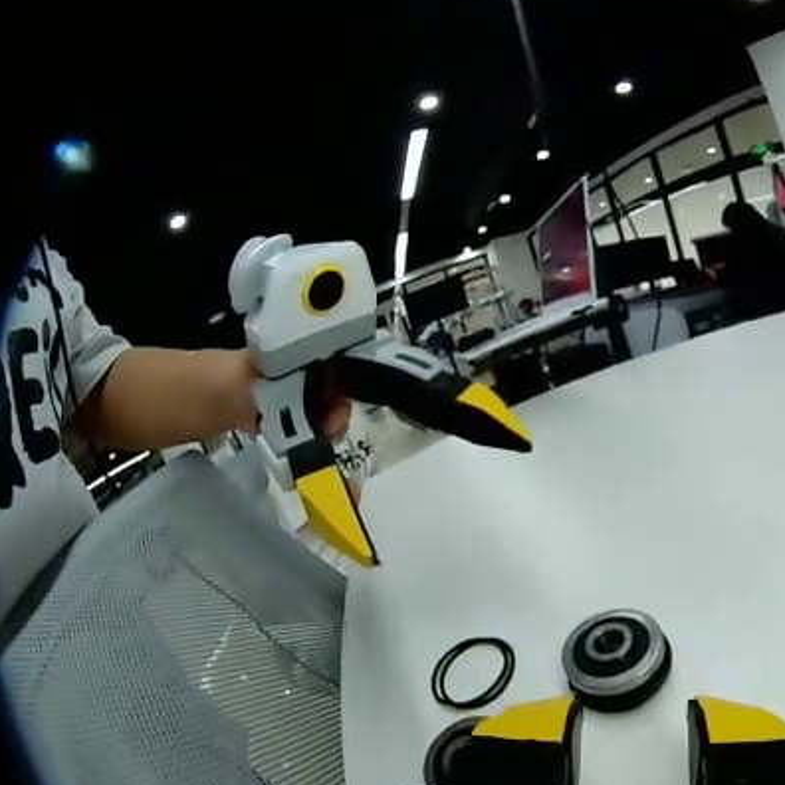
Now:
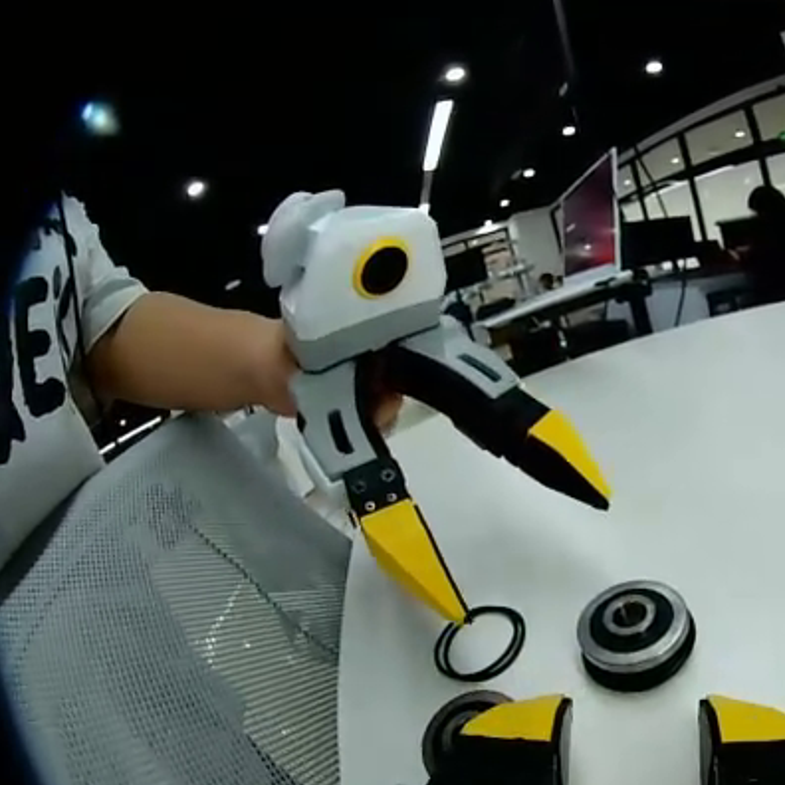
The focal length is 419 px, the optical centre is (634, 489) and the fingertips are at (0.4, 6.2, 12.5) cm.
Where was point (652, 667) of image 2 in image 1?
[632, 689]
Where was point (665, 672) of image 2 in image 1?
[644, 693]
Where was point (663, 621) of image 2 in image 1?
[640, 646]
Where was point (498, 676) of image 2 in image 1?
[491, 703]
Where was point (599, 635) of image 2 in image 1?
[582, 661]
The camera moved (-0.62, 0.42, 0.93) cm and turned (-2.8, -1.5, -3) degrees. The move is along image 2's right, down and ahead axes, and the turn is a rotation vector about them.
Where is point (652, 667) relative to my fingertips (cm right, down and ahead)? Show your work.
Match in image 1: (632, 689)
Lens distortion: too large to triangulate
Depth by eye: about 13.3 cm
Right of the camera: about 0.6 cm
Down from the camera: about 6.0 cm
Offset = (right, down, depth) - fingertips = (0.6, 6.0, 13.3) - (0.4, 6.2, 12.5) = (0.2, -0.2, 0.8) cm
Between the fingers? maybe
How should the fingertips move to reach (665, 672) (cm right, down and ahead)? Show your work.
Match in image 1: (644, 693)
Lens distortion: too large to triangulate
Depth by eye: about 13.6 cm
Right of the camera: about 1.1 cm
Down from the camera: about 6.4 cm
Offset = (right, down, depth) - fingertips = (1.1, 6.4, 13.6) - (0.4, 6.2, 12.5) = (0.7, 0.2, 1.1) cm
Between the fingers? maybe
